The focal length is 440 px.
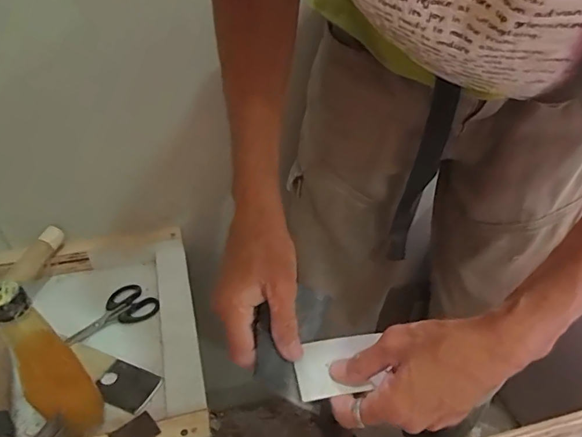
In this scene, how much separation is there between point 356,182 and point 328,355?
19.0 cm

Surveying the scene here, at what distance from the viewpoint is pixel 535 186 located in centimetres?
41.4

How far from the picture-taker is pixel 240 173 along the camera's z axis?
372 mm

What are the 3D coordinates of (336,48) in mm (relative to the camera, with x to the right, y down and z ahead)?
(47, -171, 468)

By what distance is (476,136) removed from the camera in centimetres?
46.1

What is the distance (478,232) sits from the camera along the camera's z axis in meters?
0.47

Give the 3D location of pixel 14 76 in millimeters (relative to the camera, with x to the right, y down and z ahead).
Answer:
(-363, -183, 616)

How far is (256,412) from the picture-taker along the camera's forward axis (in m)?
0.96

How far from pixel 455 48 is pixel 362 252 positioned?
31.4 centimetres

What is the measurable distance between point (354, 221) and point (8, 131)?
45.5cm

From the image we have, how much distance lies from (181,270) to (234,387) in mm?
421

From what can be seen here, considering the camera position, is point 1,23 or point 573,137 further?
point 1,23

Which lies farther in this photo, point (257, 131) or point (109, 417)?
point (109, 417)

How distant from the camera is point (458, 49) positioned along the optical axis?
0.25m

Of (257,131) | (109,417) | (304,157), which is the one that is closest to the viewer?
(257,131)

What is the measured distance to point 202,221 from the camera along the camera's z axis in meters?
0.68

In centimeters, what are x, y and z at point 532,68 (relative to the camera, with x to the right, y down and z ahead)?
(13.2, -8.1, 24.7)

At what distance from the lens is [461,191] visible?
0.49 metres

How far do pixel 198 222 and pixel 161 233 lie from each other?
0.186 feet

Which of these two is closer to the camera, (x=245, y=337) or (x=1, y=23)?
(x=245, y=337)

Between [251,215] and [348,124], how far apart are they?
0.17 metres

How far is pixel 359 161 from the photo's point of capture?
464 mm

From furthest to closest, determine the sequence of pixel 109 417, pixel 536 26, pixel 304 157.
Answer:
1. pixel 304 157
2. pixel 109 417
3. pixel 536 26
